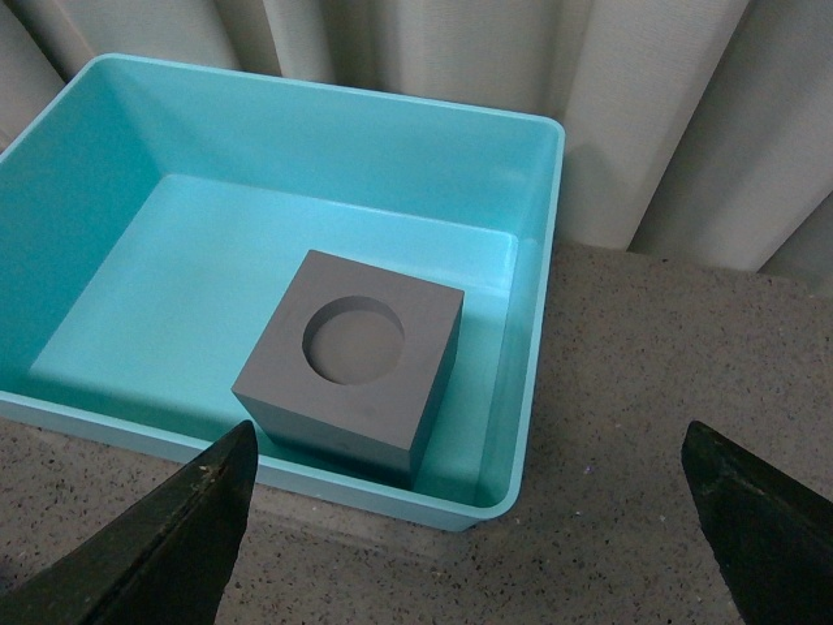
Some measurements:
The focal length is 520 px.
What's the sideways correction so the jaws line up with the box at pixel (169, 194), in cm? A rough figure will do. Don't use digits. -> Twenty-one centimetres to the left
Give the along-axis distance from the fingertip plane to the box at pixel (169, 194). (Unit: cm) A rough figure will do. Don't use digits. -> Thirty-four centimetres
